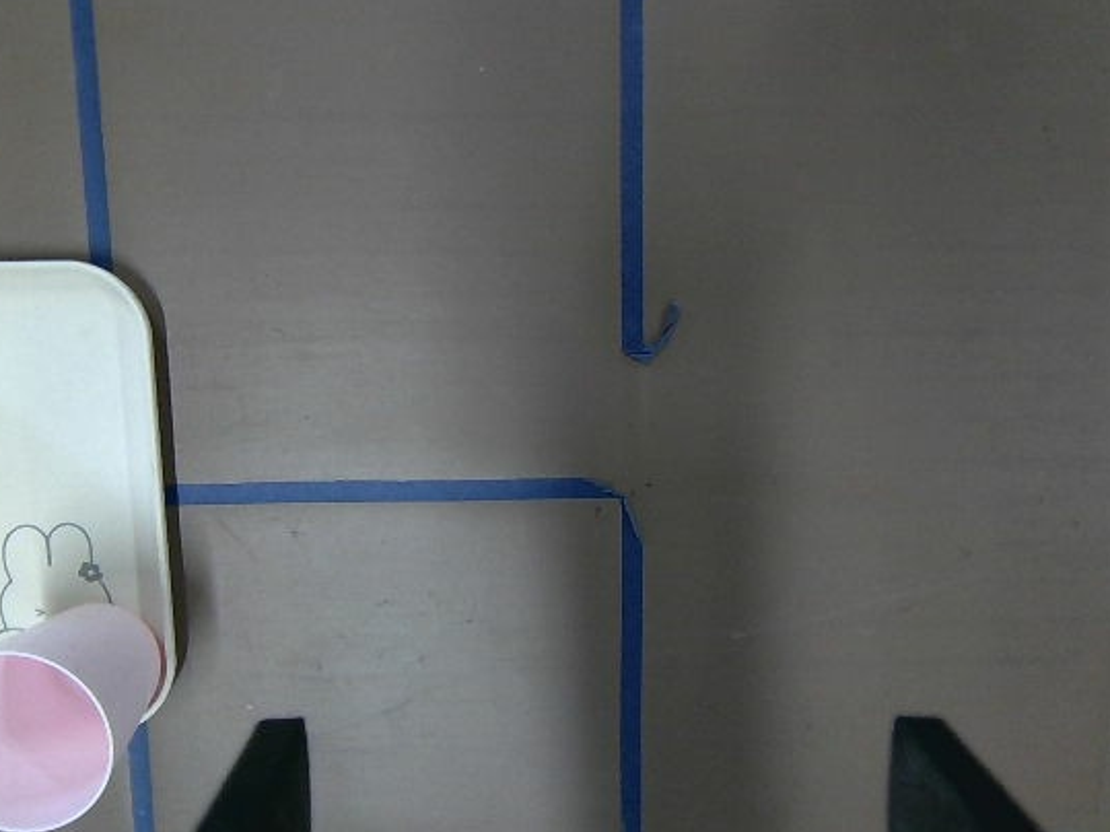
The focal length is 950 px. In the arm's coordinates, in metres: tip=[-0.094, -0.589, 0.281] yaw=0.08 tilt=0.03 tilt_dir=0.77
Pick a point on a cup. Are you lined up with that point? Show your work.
Cup: pixel (27, 723)
Going straight down, the gripper lands at: (552, 458)
Error right in the image ≈ -0.240 m
Error up in the image ≈ -0.111 m
Image right, in the arm's axes = (cos(yaw), sin(yaw)) = (cos(0.08), sin(0.08)) = (0.997, 0.080)
Image up, in the arm's axes = (-sin(yaw), cos(yaw)) = (-0.080, 0.997)
Move = error right · image right + error up · image up = -0.240 · (0.997, 0.080) + (-0.111) · (-0.080, 0.997) = (-0.230, -0.130) m
Goal = tip + move = (-0.094, -0.589) + (-0.230, -0.130) = (-0.324, -0.719) m
Length of the move = √((-0.230)² + (-0.130)²) = 0.264 m
Lined up (within 0.02 m)? 0.264 ≥ 0.02, so no
